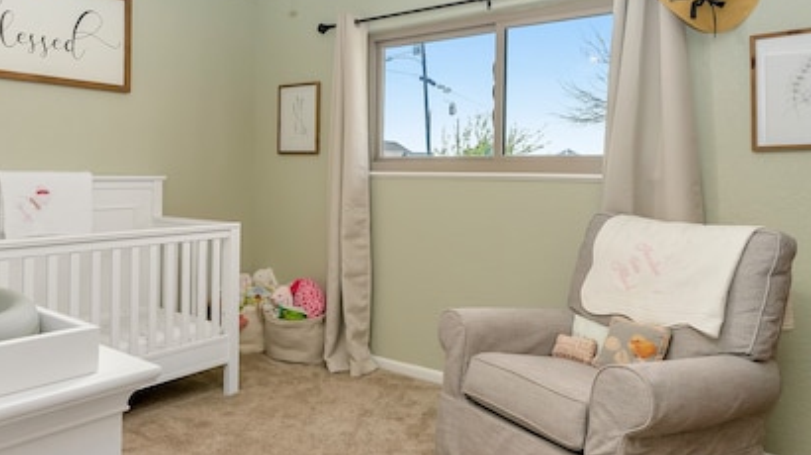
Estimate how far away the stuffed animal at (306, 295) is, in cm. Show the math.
Edges: (308, 277), (308, 317)
Physical size: about 21.8 cm
Size in pixels = 317 - 277 = 40 px
Focal length: about 640 px
Depth = focal length * physical size / size in pixels = 640 * 21.8 / 40 = 348.8 cm
